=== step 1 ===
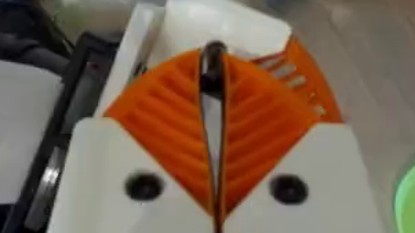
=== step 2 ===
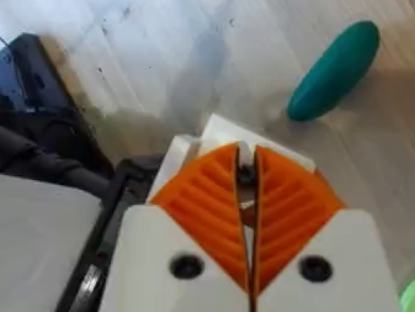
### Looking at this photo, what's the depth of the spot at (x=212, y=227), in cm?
13.2 cm

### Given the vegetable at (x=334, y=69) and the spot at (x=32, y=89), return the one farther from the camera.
the spot at (x=32, y=89)

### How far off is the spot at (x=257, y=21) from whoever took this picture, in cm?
35.8 cm

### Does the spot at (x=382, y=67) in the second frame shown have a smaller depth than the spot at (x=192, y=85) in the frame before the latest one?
no

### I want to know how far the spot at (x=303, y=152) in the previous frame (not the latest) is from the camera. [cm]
12.8 cm

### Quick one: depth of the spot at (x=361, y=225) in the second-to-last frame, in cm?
10.9 cm

